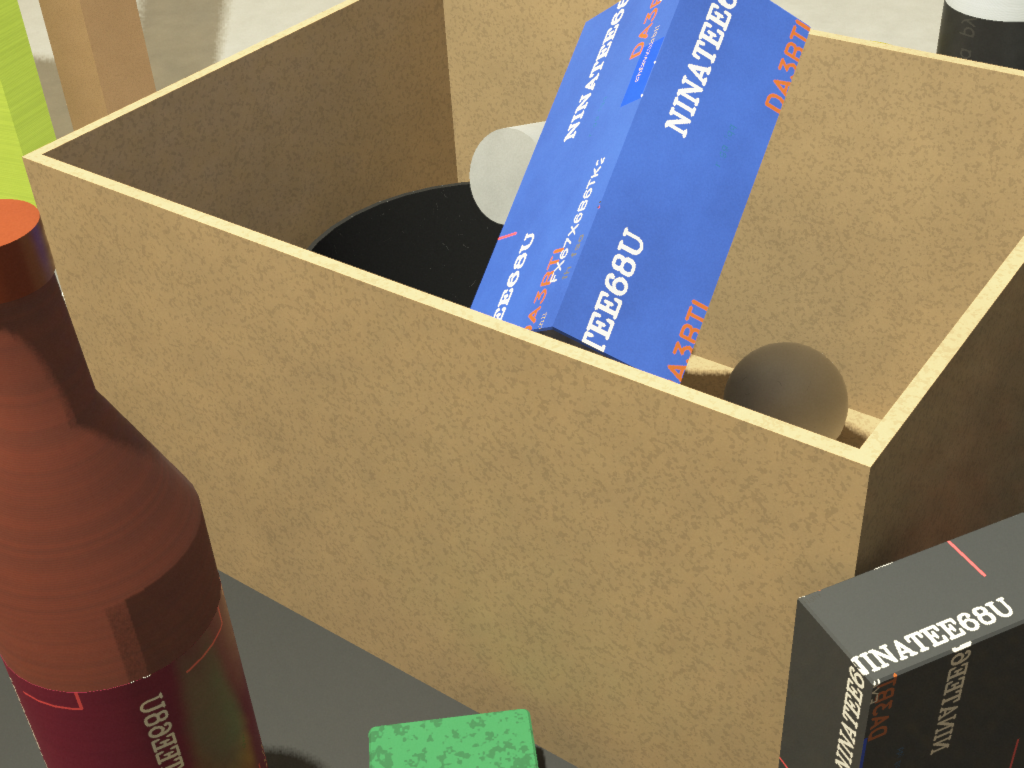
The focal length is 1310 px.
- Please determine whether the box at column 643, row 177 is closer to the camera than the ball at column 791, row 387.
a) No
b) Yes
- b
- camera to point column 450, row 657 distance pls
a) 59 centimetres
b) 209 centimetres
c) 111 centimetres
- a
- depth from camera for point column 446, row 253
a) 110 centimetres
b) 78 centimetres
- b
